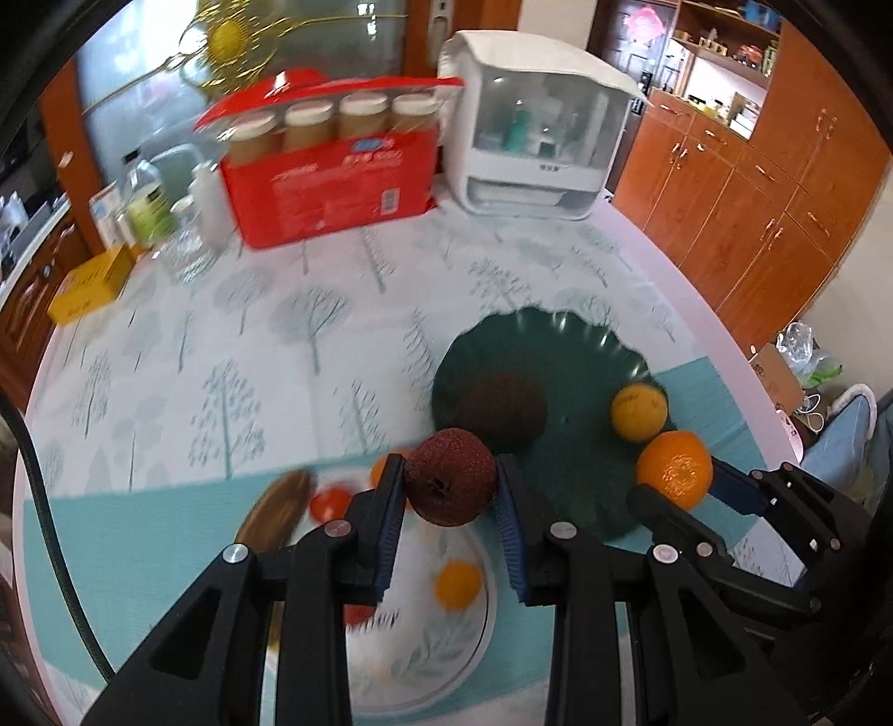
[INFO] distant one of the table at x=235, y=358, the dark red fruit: table
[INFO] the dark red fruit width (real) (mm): 30
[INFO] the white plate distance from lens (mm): 185
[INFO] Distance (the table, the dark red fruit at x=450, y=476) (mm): 307
